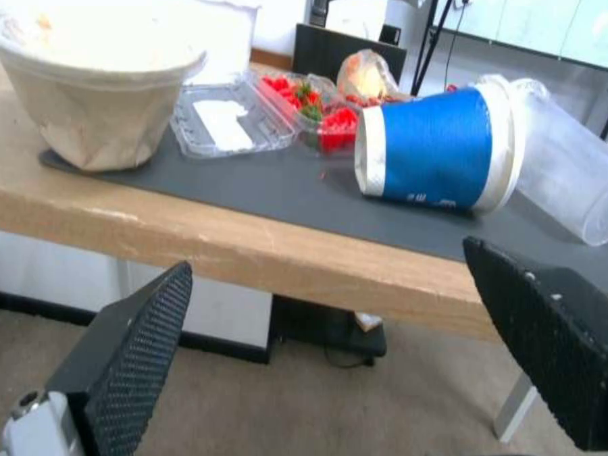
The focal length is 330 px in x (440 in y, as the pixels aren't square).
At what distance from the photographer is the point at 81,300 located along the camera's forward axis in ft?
3.363

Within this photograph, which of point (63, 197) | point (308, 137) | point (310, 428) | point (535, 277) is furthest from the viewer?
point (310, 428)

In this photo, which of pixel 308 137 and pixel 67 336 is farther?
pixel 67 336

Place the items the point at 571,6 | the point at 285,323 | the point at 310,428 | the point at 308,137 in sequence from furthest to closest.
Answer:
the point at 571,6 > the point at 285,323 > the point at 310,428 > the point at 308,137

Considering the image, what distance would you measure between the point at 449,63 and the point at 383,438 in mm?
2484

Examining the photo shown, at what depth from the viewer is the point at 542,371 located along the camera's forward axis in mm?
81

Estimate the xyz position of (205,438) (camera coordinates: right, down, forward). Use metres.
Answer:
(-0.264, 0.423, 0.864)

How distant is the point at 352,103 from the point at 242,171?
20.5cm

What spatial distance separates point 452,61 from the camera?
106.77 inches

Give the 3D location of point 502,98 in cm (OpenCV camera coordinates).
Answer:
(14.7, -7.2, 24.5)

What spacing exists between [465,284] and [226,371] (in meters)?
0.947

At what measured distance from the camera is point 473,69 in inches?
107.29

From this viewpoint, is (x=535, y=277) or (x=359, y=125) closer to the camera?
(x=535, y=277)

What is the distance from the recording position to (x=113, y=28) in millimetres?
300

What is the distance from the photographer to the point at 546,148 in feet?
0.993

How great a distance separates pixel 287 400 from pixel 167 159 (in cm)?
86.6

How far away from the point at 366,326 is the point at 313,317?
193mm

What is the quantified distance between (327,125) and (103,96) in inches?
8.08

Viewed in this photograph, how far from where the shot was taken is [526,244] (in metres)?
0.262

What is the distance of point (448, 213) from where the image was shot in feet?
0.904

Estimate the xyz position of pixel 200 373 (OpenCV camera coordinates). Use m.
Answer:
(-0.320, 0.339, 1.005)

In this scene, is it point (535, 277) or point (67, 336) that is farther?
point (67, 336)

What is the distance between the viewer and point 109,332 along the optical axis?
80 millimetres
